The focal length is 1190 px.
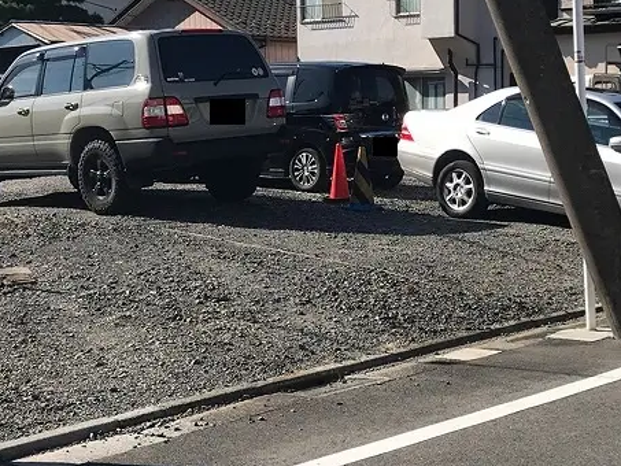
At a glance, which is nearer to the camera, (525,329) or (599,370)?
(599,370)

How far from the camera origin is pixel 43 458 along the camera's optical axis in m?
5.79

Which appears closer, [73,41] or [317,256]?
[317,256]

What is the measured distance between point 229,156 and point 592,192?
516 centimetres

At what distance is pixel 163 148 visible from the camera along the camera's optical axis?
37.7 feet

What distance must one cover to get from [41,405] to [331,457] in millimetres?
1834

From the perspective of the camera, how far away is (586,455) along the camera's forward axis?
5.27 meters

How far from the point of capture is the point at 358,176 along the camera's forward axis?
13.5m

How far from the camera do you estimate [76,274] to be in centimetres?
946

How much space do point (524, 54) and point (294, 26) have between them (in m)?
31.2

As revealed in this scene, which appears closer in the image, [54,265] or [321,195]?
[54,265]

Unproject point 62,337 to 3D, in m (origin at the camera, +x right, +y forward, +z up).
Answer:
(-1.57, 7.84, -0.67)

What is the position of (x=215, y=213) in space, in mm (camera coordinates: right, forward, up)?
(-940, 12230, 199)

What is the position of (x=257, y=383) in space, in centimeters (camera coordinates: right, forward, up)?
(-30, 682, -85)

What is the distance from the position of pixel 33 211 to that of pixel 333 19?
22.7 meters

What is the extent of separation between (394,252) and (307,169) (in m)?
4.68

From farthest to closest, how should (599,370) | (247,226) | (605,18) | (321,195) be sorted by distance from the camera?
1. (605,18)
2. (321,195)
3. (247,226)
4. (599,370)

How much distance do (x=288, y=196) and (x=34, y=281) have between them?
4.98 metres

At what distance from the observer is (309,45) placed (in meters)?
34.9

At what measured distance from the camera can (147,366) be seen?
23.4ft

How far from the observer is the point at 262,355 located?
7.33 m

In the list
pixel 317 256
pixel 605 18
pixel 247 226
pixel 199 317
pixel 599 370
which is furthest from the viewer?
pixel 605 18

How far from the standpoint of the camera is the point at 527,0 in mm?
7449
